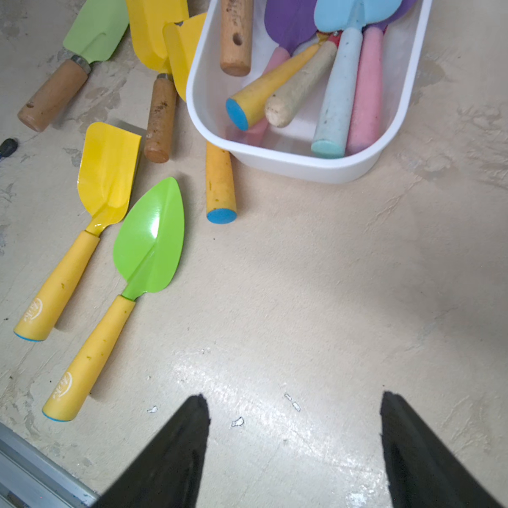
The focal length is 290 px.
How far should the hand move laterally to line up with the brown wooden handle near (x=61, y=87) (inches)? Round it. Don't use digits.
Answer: left: ten inches
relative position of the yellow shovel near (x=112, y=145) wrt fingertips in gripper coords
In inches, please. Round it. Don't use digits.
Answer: left: seven inches, up: two inches, forward: nine inches
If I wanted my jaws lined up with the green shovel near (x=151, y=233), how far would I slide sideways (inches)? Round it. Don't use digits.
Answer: left: five inches
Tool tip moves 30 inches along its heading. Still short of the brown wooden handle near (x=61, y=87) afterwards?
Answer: no
